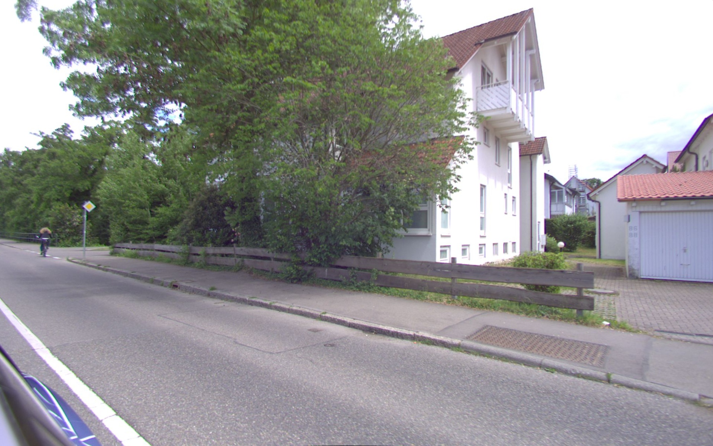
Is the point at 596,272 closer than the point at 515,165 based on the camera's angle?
Yes

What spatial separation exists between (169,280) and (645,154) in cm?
2521

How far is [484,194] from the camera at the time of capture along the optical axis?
17.5 m

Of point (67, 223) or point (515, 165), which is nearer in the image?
point (515, 165)

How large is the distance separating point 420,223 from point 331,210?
413 centimetres

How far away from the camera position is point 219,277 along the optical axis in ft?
37.2

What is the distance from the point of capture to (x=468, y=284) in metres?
9.93

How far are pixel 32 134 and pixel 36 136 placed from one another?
0.44 meters

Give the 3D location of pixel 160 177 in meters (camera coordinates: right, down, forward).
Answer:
(-11.97, -2.72, 23.32)

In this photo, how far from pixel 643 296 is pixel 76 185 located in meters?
49.2

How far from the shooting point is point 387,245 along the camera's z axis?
10.8 meters

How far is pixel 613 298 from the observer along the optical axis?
8.55 metres

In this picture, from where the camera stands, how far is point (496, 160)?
1961 centimetres

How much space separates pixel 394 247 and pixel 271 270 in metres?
4.60

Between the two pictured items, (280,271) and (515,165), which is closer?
(280,271)

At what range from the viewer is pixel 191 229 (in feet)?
55.3

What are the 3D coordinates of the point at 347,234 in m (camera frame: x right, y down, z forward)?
(-0.09, 0.31, 9.37)

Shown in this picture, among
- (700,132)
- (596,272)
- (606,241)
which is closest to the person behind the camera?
(596,272)

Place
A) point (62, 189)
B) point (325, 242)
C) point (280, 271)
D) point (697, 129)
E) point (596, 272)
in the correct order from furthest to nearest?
point (62, 189), point (697, 129), point (280, 271), point (325, 242), point (596, 272)

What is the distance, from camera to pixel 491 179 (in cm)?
1833

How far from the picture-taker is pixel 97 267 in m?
15.7

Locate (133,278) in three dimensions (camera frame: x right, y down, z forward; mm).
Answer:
(-7415, 1874, 12652)

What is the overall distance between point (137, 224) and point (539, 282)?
2234 cm
